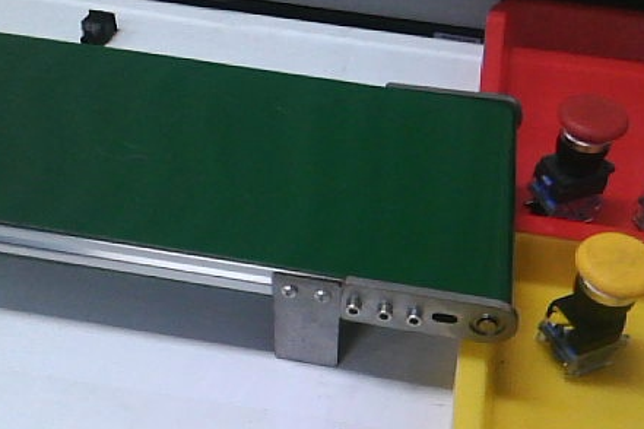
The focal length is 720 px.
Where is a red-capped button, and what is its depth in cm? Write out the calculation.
Pixel: (592, 117)
Edge pixels: (560, 119), (627, 119)
Size in pixels = 627 - 560 = 67 px
True size ≈ 3.5 cm
Depth = focal length × true size / size in pixels = 720 × 3.5 / 67 = 37.6 cm
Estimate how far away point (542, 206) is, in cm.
44.4
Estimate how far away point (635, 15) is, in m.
0.536
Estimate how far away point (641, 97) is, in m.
0.535
